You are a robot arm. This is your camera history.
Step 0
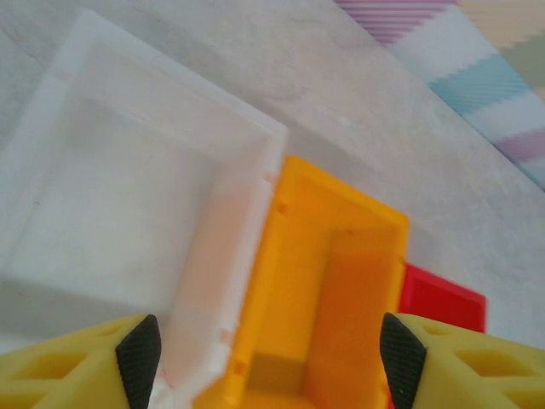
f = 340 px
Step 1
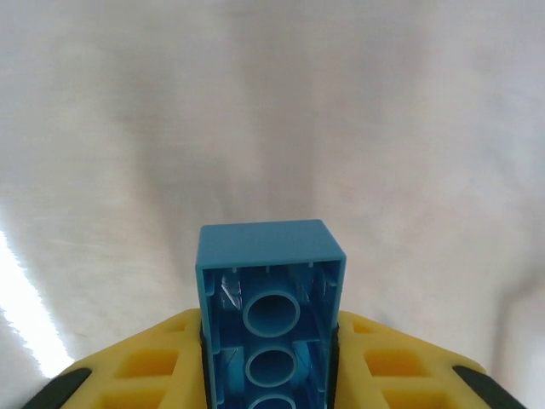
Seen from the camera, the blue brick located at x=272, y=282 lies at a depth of 7.7 centimeters.
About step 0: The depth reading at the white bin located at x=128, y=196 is 22.3 centimeters.
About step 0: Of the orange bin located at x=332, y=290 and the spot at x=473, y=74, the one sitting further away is the spot at x=473, y=74.
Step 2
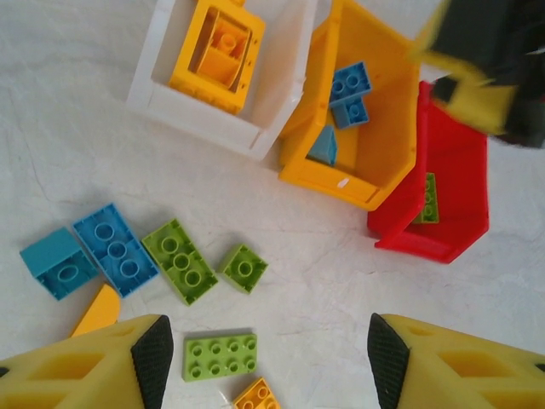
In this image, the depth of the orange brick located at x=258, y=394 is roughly 27.6 centimeters.
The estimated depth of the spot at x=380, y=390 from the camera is 8.5 centimeters.
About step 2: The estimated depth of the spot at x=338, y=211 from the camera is 37.2 centimeters.
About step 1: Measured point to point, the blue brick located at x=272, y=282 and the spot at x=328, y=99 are 8.3 centimeters apart.
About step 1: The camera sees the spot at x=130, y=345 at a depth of 7.0 centimeters.
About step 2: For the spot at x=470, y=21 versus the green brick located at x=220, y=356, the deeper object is the green brick located at x=220, y=356.
